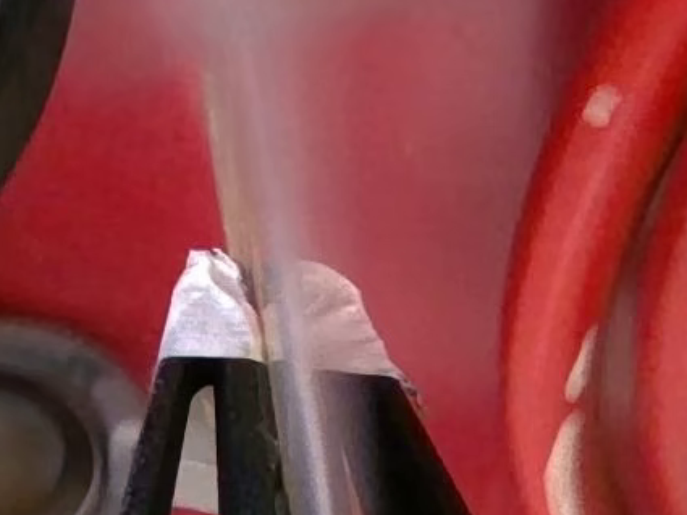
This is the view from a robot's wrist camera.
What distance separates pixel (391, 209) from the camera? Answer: Looks like 10.2 in.
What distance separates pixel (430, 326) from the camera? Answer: Looks like 11.2 in.
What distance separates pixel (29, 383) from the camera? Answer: Looks like 11.3 in.
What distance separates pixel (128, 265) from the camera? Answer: Looks like 11.3 in.
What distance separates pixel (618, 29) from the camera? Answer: Looks like 6.4 in.
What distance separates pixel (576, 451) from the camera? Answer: Looks like 8.5 in.
